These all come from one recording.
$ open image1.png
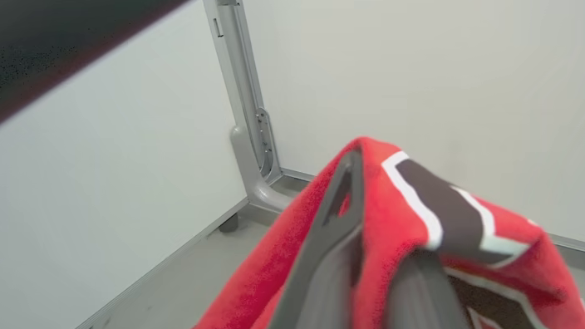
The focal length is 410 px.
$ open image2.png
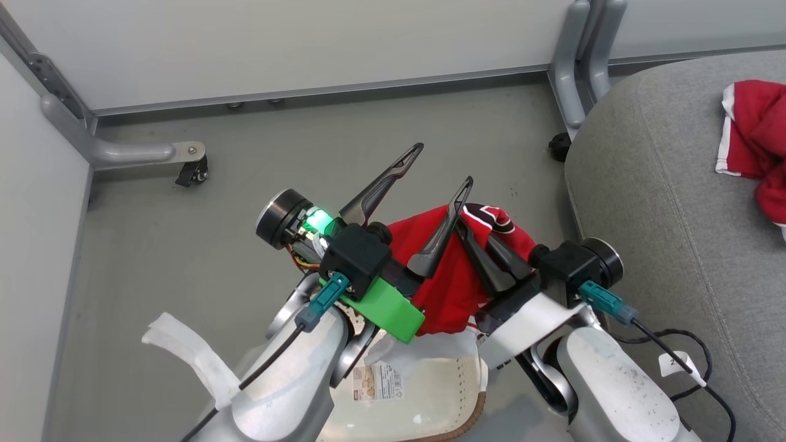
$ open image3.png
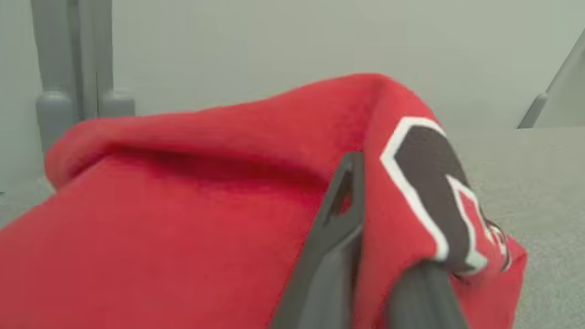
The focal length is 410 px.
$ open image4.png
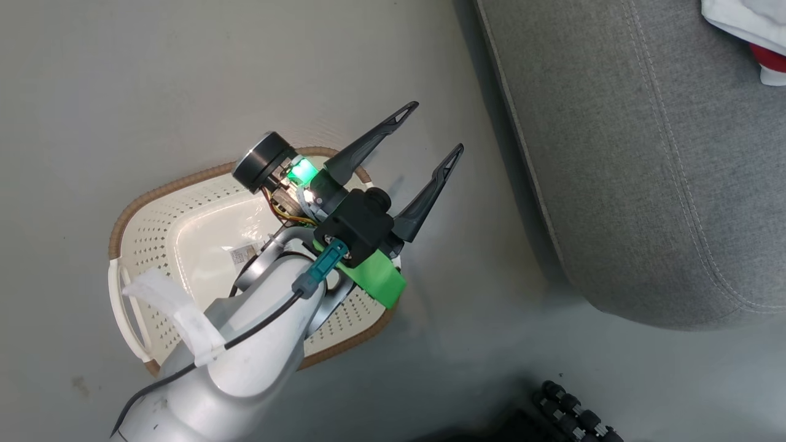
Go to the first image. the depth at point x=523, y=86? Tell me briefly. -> Approximately 55.6 cm.
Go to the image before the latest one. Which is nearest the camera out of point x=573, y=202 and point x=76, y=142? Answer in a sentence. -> Point x=76, y=142 is nearer.
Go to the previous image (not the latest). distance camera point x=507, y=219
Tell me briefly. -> Around 28.3 cm.
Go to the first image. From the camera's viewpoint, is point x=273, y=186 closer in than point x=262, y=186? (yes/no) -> no
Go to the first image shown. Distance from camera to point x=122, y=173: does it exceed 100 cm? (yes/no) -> no
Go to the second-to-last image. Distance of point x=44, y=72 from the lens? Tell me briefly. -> Estimated at 50.0 cm.
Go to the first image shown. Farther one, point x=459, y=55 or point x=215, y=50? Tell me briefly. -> Point x=215, y=50, by depth.
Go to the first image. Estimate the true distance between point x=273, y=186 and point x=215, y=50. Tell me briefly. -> roughly 38.0 cm
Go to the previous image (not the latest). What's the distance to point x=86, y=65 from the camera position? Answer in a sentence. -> I'd estimate 50.9 cm.
